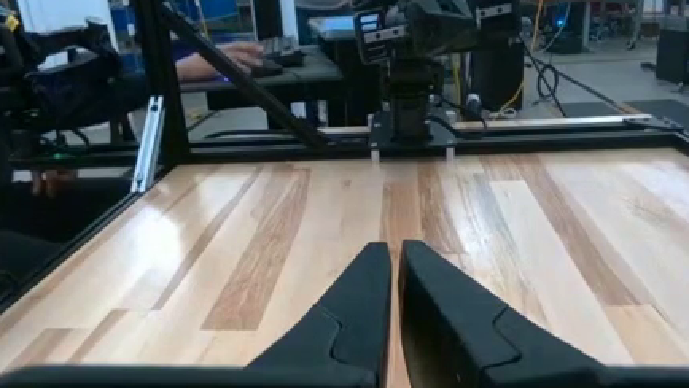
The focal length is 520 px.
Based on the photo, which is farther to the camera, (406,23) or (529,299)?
(406,23)

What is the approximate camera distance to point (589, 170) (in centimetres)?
67.2

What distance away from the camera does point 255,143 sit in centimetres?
85.3

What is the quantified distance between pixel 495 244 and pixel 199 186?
41.1 cm

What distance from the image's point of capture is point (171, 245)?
0.56m

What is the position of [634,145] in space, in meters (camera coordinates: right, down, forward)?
(0.417, -0.070, 0.745)

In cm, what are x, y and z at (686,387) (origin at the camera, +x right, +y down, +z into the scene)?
(2.4, 1.3, 3.6)

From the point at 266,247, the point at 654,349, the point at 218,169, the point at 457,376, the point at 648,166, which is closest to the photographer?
the point at 457,376

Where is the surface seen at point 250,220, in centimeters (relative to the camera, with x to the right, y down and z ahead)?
(-10.9, 3.0, 60.4)

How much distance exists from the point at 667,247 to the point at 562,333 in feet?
0.59

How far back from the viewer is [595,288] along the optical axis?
43.0 centimetres

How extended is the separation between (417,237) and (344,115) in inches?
32.10

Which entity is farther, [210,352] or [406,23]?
[406,23]

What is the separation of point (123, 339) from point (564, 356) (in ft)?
1.35

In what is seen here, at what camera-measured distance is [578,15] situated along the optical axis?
4.40m

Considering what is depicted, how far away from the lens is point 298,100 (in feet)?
4.21

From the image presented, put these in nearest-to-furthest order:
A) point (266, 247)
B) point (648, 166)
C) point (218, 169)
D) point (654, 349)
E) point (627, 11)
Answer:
point (654, 349) → point (266, 247) → point (648, 166) → point (218, 169) → point (627, 11)

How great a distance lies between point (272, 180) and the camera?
725mm

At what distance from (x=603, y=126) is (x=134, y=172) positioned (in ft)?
2.31

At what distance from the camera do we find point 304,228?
22.65 inches

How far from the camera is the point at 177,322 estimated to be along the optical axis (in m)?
0.43

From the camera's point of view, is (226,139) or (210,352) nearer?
(210,352)

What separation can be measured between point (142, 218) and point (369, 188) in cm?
28.4
